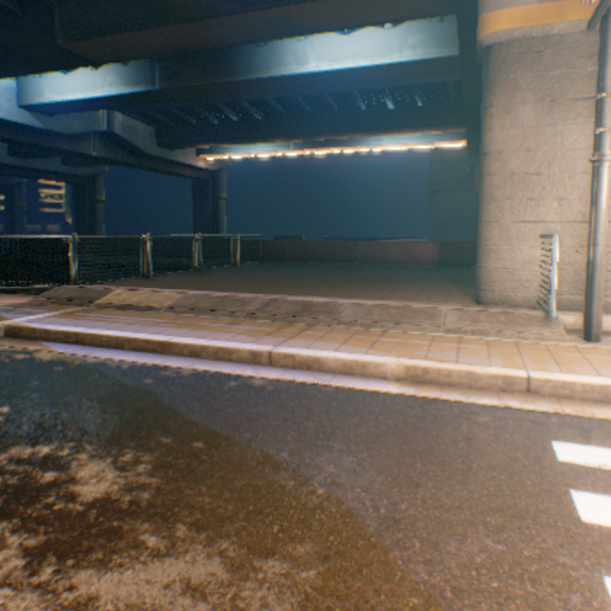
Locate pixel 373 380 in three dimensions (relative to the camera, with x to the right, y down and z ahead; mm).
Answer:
(746, 802, 5196)

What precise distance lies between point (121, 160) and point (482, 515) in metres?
34.9

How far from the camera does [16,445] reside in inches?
143

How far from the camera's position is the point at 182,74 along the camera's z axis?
65.5 ft

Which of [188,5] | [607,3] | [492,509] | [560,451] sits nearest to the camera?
[492,509]

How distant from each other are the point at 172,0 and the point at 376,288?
11254 millimetres

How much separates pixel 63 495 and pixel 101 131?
30631 mm

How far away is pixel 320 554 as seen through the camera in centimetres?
247

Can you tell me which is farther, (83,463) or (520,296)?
(520,296)

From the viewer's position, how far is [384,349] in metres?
5.74

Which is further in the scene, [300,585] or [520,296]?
[520,296]

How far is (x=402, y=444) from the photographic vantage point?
370cm

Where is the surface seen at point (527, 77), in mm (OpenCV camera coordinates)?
(3663, -3773, 7405)

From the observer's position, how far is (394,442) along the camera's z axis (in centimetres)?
373

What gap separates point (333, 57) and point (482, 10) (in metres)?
11.3

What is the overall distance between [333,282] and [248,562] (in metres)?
9.41

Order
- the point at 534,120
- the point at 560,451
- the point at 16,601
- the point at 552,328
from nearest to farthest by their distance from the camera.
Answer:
the point at 16,601
the point at 560,451
the point at 552,328
the point at 534,120

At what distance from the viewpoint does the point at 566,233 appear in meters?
7.58

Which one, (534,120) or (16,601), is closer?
(16,601)

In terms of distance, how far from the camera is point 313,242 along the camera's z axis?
18.7m

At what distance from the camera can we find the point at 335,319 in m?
7.39

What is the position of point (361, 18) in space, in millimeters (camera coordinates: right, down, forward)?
(1682, -8628, 13300)

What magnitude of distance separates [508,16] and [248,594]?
28.5ft
